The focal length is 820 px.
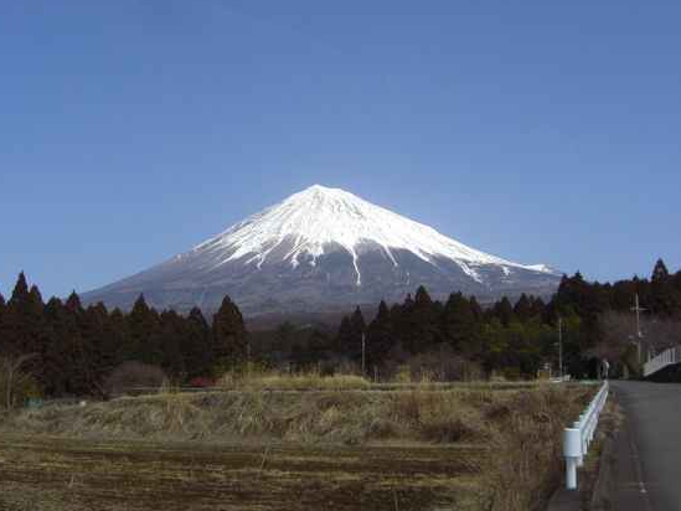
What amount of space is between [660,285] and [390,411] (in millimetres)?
64647

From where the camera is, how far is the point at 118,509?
10518 millimetres

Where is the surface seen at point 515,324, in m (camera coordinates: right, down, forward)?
(16.88, 6.66, 79.08)

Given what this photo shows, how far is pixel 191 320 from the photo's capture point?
3010 inches

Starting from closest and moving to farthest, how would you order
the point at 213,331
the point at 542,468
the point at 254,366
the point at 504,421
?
the point at 542,468
the point at 504,421
the point at 254,366
the point at 213,331

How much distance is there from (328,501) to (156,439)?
15.2 metres

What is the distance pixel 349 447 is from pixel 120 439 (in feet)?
26.5

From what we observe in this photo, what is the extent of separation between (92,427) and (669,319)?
60.5m

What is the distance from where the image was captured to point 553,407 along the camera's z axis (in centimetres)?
2003

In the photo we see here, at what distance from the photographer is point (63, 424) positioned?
29.0m

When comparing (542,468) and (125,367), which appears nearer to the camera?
(542,468)

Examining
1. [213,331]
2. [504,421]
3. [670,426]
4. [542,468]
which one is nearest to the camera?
[542,468]

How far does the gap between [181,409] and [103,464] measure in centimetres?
998

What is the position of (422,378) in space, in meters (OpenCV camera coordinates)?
(2.59, 3.92, 25.91)

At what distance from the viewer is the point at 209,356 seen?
71.7m

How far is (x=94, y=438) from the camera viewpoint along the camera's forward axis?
87.2ft

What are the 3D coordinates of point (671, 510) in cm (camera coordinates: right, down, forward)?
(303, 233, 750)

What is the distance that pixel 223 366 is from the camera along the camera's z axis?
62.0 metres

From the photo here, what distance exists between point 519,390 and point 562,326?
57.0 metres

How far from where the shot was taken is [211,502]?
36.3 ft

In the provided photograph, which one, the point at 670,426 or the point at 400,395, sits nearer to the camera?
the point at 670,426

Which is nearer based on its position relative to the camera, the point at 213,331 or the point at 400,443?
the point at 400,443

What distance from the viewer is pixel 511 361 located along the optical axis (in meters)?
74.4
